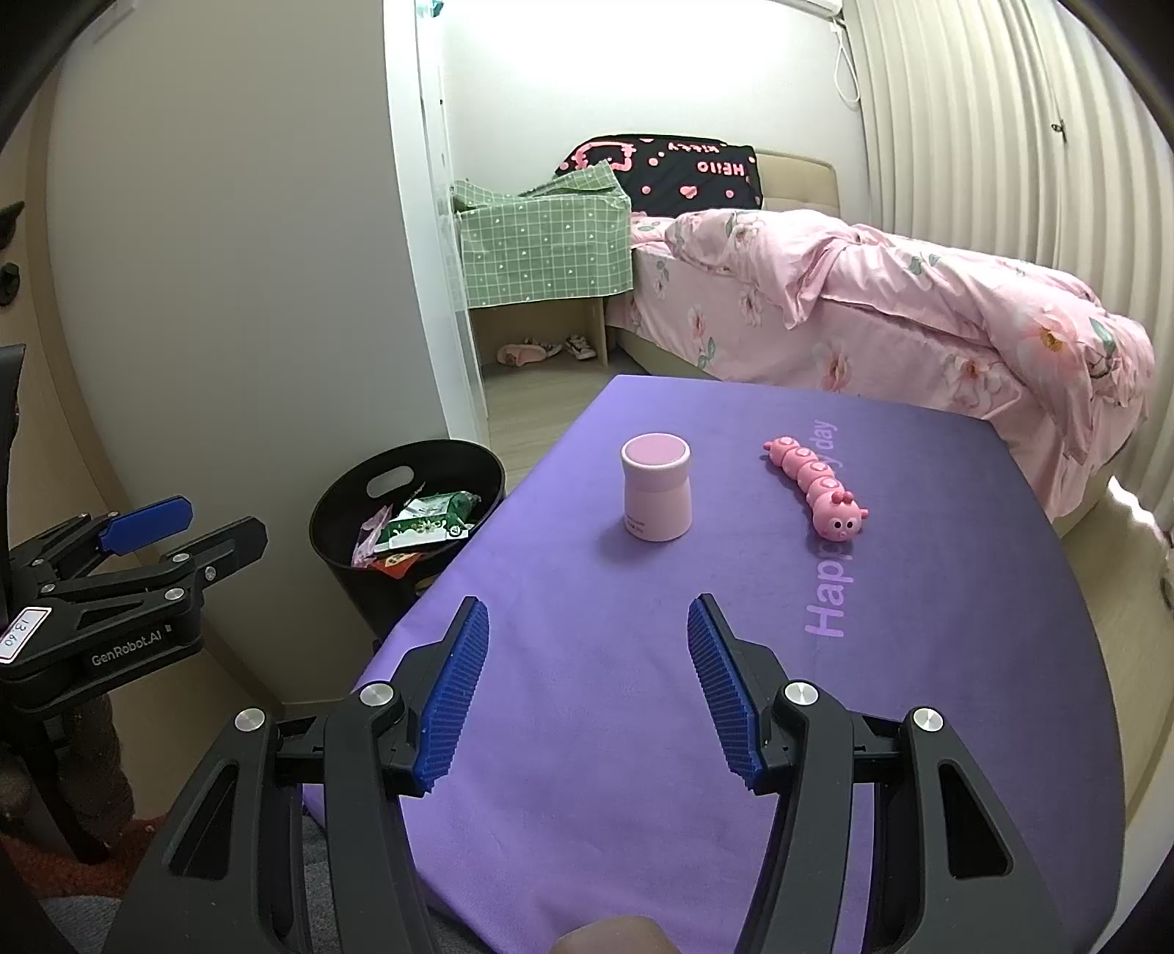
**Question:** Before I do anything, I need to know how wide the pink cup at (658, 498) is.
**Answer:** 0.046 meters

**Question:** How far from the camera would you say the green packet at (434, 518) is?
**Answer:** 0.372 meters

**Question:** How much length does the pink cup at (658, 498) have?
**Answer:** 0.080 meters

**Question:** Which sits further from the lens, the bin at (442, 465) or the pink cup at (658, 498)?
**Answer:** The bin

